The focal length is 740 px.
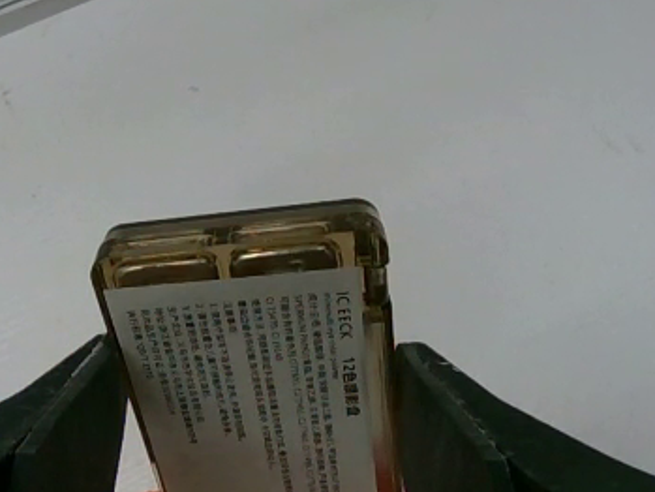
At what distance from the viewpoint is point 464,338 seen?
0.319 meters

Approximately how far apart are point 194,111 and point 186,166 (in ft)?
0.111

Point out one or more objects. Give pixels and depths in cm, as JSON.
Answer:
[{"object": "label-backed palette", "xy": [248, 278], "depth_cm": 12.8}]

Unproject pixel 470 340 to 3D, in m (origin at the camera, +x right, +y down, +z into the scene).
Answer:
(0.060, 0.040, 0.319)

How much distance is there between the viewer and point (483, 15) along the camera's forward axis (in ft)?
1.344

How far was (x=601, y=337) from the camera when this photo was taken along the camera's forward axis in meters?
0.321

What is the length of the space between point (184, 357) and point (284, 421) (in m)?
0.024

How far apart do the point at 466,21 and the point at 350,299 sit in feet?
1.029

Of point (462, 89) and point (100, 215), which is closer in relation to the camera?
point (100, 215)

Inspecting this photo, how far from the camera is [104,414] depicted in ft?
0.413

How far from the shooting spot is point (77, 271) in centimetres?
33.3

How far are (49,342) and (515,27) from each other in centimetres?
28.7

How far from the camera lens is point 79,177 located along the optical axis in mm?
358

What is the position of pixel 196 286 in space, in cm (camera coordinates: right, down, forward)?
(-2.3, 0.7, 12.9)

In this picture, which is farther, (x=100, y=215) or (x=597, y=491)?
(x=100, y=215)

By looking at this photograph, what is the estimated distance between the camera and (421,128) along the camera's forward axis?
37.3 centimetres

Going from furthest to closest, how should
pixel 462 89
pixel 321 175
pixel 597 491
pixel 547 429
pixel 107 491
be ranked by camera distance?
pixel 462 89
pixel 321 175
pixel 107 491
pixel 547 429
pixel 597 491

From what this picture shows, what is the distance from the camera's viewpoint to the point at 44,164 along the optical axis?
36.2 cm
